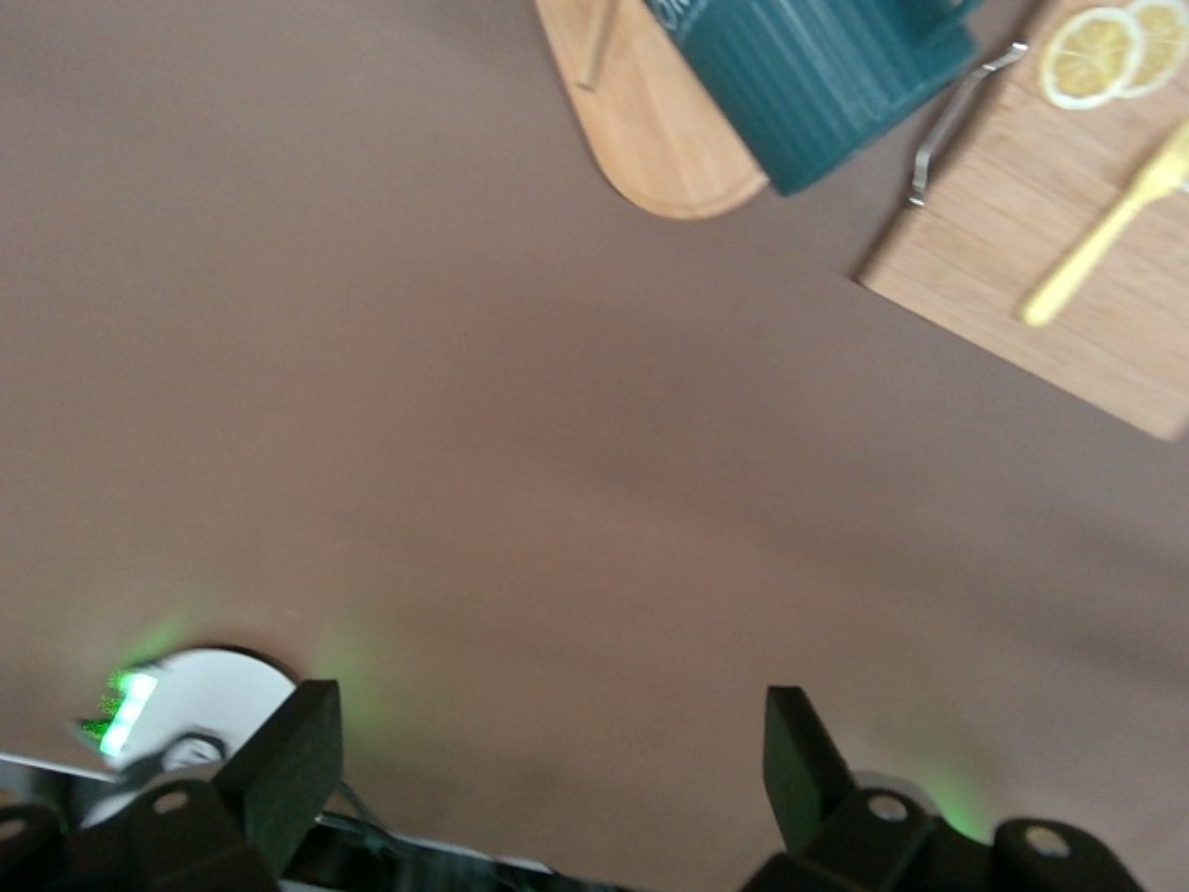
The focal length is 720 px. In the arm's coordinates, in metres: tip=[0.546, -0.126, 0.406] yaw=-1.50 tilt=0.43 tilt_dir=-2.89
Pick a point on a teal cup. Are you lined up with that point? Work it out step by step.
Teal cup: pixel (810, 78)
Going straight down, the gripper lands at: (537, 263)
Error right in the image ~ 0.091 m
Error up in the image ~ 0.126 m
Image right, in the arm's axes = (cos(yaw), sin(yaw)) = (cos(-1.50), sin(-1.50)) = (0.071, -0.997)
Image up, in the arm's axes = (-sin(yaw), cos(yaw)) = (0.997, 0.071)
Move = error right * image right + error up * image up = 0.091 * (0.071, -0.997) + 0.126 * (0.997, 0.071) = (0.132, -0.082) m
Goal = tip + move = (0.546, -0.126) + (0.132, -0.082) = (0.678, -0.208) m
Length of the move = sqrt(0.132**2 + (-0.082)**2) = 0.155 m
Lined up (within 0.02 m)? 0.155 >= 0.02, so no
